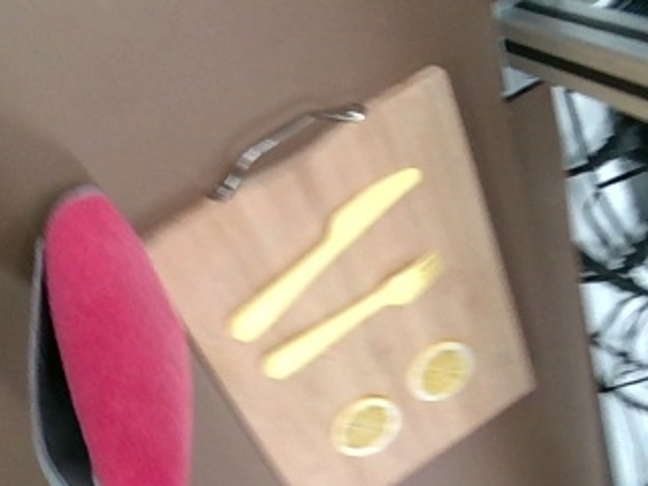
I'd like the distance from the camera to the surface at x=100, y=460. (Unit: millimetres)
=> Around 277 mm.
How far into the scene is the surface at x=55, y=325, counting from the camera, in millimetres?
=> Around 325 mm.
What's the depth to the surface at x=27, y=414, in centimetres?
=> Around 51.3 cm.
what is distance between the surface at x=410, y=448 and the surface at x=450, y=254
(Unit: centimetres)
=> Around 18.2 cm.
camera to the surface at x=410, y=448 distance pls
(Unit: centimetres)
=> Around 66.8 cm.
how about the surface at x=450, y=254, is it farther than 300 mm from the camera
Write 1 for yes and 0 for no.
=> 1
